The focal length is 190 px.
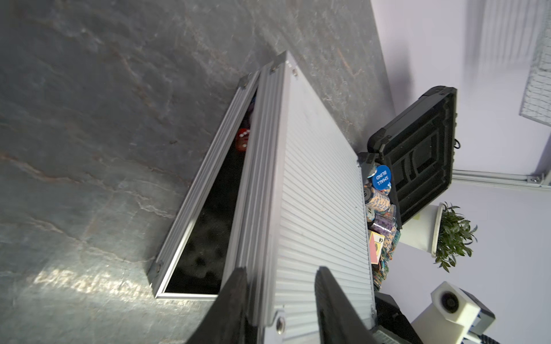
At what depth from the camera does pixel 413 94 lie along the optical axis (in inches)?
23.57

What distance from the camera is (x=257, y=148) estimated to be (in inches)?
5.14

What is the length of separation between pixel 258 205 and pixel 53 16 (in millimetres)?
166

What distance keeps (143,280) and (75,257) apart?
5.1 centimetres

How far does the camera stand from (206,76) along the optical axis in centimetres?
18.7

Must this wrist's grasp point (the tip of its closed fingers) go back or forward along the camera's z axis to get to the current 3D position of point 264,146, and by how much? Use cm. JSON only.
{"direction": "forward", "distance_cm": 3.2}

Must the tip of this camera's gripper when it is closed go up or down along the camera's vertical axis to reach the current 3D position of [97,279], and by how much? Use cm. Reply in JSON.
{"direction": "down", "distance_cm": 2.7}

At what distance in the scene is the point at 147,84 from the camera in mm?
154

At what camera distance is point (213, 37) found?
0.188m

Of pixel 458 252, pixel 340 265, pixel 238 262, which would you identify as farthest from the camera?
pixel 458 252

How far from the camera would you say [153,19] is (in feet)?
0.503

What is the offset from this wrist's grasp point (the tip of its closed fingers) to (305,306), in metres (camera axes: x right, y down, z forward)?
(0.017, 0.028, 0.023)

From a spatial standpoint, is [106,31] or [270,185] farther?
[106,31]

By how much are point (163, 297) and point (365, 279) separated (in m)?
0.217

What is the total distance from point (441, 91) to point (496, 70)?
0.181 meters

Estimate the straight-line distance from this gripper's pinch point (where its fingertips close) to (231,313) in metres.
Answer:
0.037

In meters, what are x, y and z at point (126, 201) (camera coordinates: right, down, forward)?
(-0.119, 0.023, 0.152)

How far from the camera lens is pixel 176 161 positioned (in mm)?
175

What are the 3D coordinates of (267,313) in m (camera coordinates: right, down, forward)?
(-0.004, 0.057, 0.081)

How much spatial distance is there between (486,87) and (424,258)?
0.548m

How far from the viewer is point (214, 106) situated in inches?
7.71

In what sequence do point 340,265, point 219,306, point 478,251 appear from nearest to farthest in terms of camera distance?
point 219,306
point 340,265
point 478,251

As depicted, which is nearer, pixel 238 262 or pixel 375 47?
pixel 238 262

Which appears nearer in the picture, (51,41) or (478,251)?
(51,41)

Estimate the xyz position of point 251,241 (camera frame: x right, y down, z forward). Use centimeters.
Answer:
(-1.4, 3.5, 10.1)

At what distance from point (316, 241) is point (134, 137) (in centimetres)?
16.1

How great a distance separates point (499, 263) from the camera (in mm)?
603
